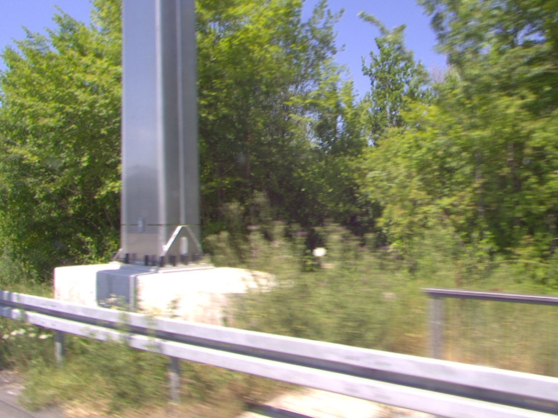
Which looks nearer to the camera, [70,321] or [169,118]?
[70,321]

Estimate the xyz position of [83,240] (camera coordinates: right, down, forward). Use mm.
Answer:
(-5234, 836, 13826)

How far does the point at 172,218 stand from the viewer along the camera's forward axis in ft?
25.4

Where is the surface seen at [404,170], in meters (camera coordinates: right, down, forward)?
(2.58, -0.76, 9.52)

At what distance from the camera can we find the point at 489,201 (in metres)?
7.98

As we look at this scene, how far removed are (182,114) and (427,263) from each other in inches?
179

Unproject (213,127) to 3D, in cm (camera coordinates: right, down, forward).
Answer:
(-143, -177, 1123)

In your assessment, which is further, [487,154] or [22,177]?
[22,177]

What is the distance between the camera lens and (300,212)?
50.5 feet

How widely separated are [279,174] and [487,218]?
19.1 ft

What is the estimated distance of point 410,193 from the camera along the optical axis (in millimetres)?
8751

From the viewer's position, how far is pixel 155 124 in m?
7.75

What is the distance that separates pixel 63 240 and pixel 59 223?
819mm

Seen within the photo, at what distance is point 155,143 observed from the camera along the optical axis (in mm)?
7759

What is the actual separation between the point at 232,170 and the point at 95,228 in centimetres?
487

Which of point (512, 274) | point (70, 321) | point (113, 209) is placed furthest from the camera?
point (113, 209)

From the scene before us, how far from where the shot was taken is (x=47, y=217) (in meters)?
12.9

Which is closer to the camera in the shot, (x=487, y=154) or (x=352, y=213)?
(x=487, y=154)

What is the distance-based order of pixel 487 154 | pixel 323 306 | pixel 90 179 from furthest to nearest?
1. pixel 90 179
2. pixel 487 154
3. pixel 323 306

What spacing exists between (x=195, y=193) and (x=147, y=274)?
1535 mm

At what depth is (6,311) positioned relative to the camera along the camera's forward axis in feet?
20.5

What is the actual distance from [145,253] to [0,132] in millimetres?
6746

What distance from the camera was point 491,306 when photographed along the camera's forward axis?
5.41 meters
